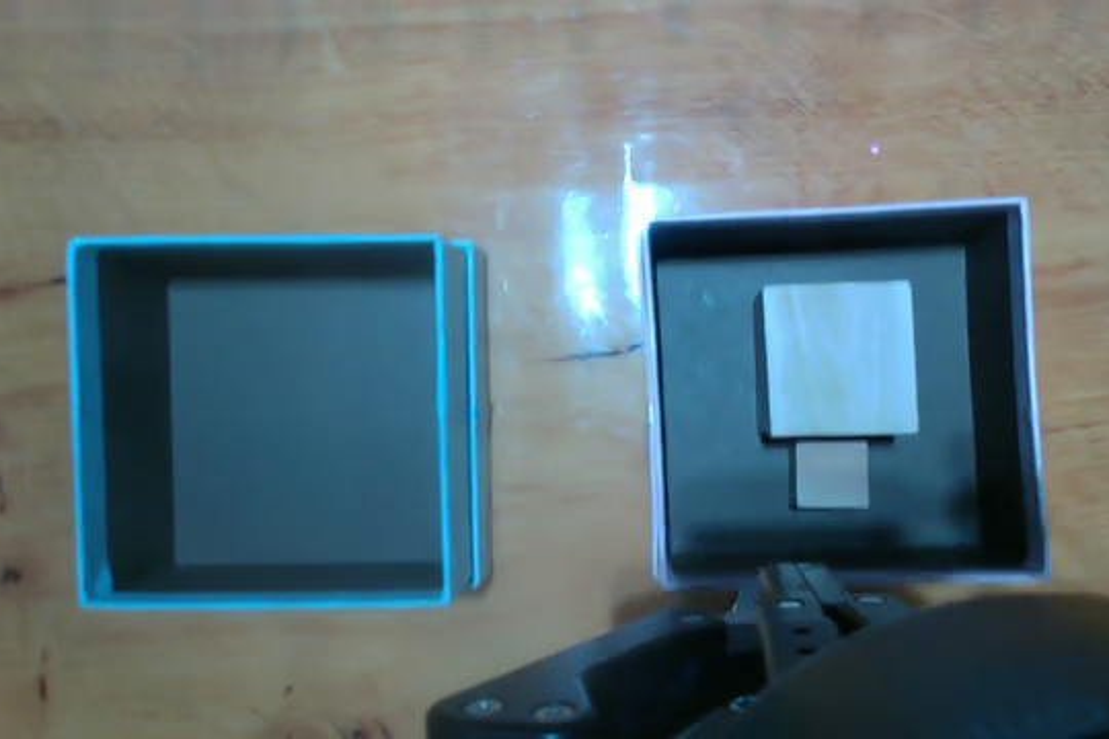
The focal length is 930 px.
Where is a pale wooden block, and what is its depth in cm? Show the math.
Position in the image: (840, 339)
Opposite edges: (837, 283), (843, 435)
Apparent span = sqrt((843 - 837)^2 + (435 - 283)^2) = 152 px
True span: about 5.9 cm
Depth = focal length * true span / apparent span = 930 * 5.9 / 152 = 36.1 cm
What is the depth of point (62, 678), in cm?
44.0
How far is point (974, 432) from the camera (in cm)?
42.2
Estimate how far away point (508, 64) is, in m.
0.435
